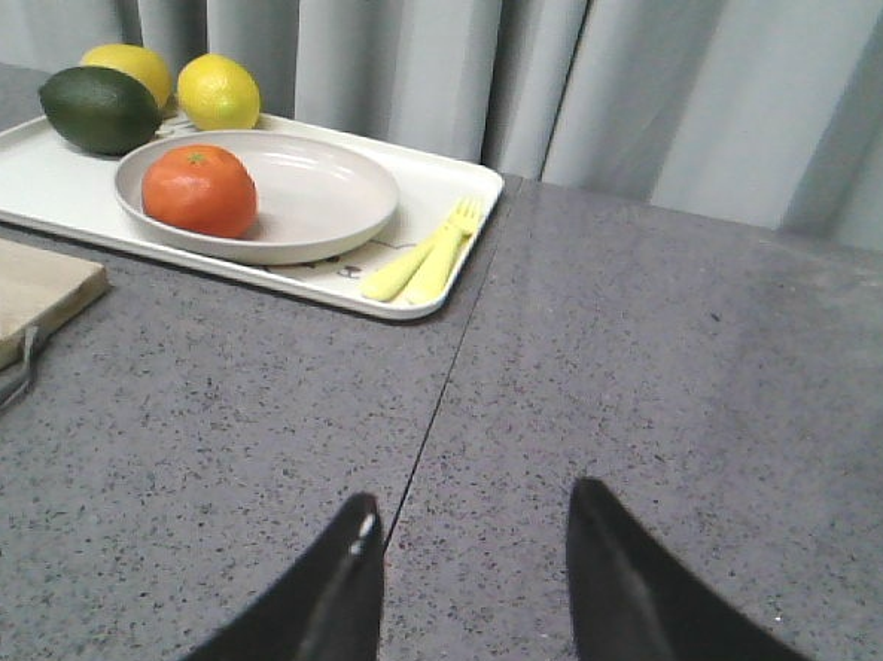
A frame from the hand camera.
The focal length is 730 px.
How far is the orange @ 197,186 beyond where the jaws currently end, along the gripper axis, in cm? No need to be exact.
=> about 37 centimetres
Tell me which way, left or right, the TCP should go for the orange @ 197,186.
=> left
